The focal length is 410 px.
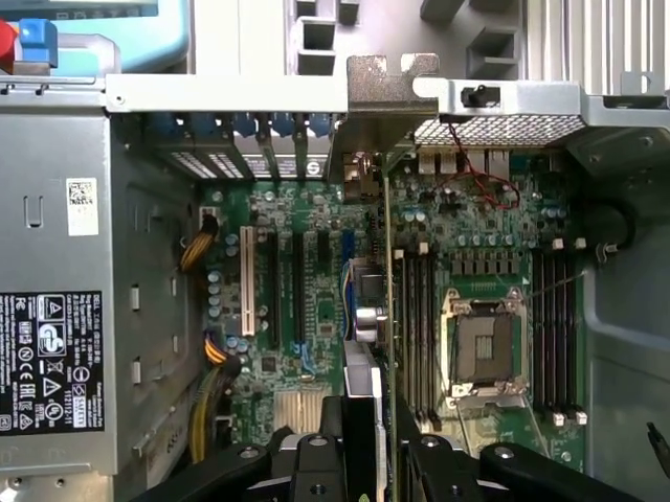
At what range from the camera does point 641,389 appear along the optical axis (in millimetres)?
298

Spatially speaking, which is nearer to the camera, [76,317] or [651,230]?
[76,317]

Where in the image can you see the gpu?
(387, 281)

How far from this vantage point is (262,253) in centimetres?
33.5

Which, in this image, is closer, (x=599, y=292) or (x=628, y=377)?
(x=628, y=377)

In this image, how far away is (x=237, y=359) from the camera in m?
0.28

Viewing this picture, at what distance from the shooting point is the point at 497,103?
19.6cm

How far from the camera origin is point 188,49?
33.1 cm

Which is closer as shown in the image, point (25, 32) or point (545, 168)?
point (25, 32)

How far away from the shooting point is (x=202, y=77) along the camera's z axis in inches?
7.22

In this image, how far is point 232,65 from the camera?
358mm

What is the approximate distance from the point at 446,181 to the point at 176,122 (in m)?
0.20

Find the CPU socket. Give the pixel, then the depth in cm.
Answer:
(483,350), 35.0 cm

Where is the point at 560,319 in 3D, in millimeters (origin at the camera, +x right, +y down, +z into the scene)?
(194, 55, 351)

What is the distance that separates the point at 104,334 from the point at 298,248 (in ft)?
0.58

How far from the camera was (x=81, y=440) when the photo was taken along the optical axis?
0.601ft

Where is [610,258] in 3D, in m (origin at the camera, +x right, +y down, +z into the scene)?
(0.224, 0.002, 0.331)

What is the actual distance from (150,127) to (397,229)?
0.20m

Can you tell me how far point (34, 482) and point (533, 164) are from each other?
0.39 metres
